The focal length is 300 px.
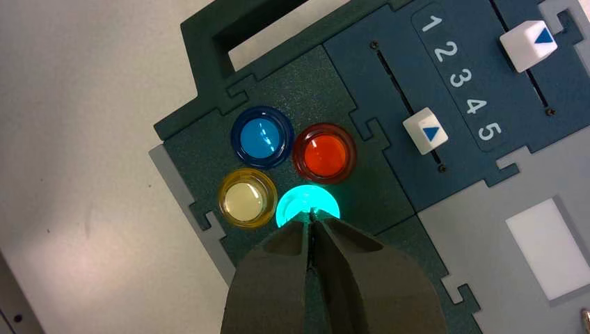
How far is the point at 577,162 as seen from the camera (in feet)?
0.47

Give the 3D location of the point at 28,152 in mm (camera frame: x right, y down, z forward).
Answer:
(-238, -15, 267)

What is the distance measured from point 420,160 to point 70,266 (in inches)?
12.36

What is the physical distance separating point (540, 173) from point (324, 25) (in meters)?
0.13

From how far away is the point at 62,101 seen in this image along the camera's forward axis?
258 mm

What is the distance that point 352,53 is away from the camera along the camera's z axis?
14.7 cm

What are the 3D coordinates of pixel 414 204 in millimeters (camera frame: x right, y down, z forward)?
(64, 18, 152)

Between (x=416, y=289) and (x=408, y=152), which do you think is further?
(x=408, y=152)

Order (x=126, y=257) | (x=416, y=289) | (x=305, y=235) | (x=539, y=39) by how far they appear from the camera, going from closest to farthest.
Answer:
1. (x=416, y=289)
2. (x=305, y=235)
3. (x=539, y=39)
4. (x=126, y=257)

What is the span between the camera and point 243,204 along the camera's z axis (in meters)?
0.15

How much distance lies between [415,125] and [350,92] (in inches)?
1.40

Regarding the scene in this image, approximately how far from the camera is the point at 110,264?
0.27m

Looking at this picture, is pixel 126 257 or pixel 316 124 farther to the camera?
pixel 126 257

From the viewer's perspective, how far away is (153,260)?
10.39 inches

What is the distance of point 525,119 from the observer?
0.14m

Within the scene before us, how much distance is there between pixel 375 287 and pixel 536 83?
0.452 feet

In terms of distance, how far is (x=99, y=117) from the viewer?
255 mm

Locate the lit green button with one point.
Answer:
[303, 204]
